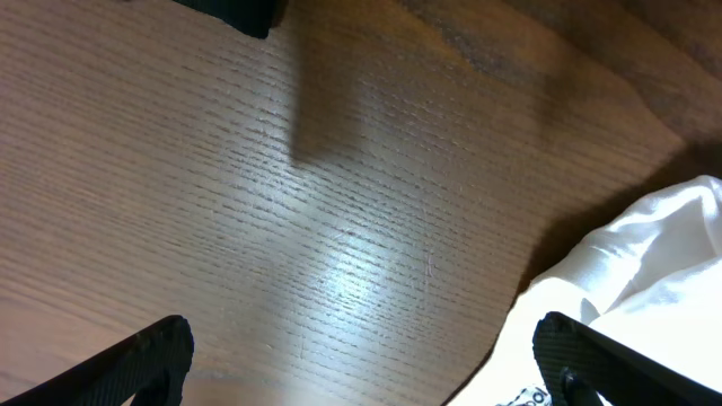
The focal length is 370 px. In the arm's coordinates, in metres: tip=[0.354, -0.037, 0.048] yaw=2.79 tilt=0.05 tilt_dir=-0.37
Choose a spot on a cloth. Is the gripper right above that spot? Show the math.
Cloth: at (635, 282)
Where the gripper would land: (368, 222)
Gap right in the picture ~ 0.113 m
Gap up in the picture ~ -0.024 m
Picture right, in the arm's axes = (cos(yaw), sin(yaw)) = (cos(2.79), sin(2.79)) = (-0.939, 0.344)
Picture up, in the arm's axes = (-sin(yaw), cos(yaw)) = (-0.344, -0.939)
Move = gap right * picture right + gap up * picture up = 0.113 * (-0.939, 0.344) + (-0.024) * (-0.344, -0.939) = (-0.098, 0.061) m
Goal = tip + move = (0.354, -0.037) + (-0.098, 0.061) = (0.256, 0.024) m
Distance to move = sqrt((-0.098)**2 + 0.061**2) = 0.115 m
Lined up (within 0.02 m)? 0.115 >= 0.02, so no
